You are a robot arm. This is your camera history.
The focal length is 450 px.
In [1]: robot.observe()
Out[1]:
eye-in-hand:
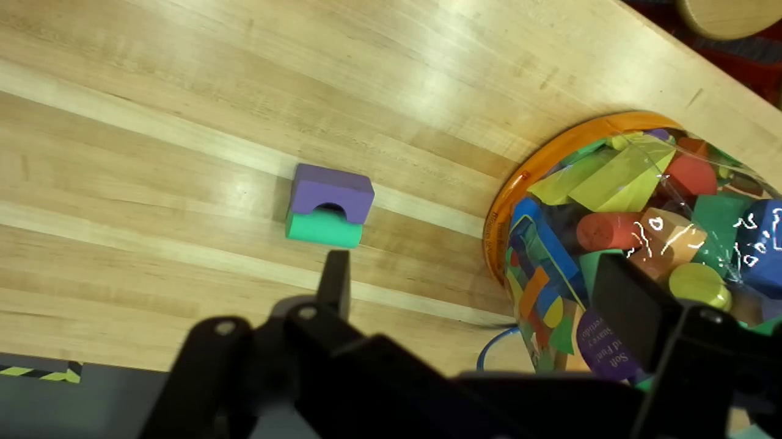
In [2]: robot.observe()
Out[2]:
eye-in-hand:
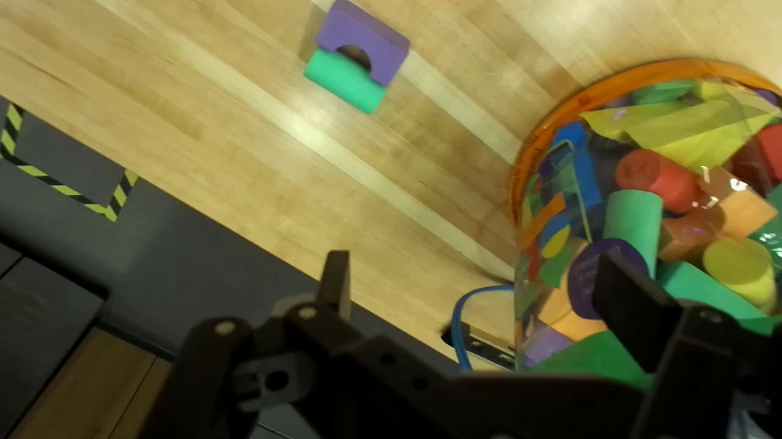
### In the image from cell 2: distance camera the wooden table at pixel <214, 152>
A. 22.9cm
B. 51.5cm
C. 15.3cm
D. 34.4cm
B

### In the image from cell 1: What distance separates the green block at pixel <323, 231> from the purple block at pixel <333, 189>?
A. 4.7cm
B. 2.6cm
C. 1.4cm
A

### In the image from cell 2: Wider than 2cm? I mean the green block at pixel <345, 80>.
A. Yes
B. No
A

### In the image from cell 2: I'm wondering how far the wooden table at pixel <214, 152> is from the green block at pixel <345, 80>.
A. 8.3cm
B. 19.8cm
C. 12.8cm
B

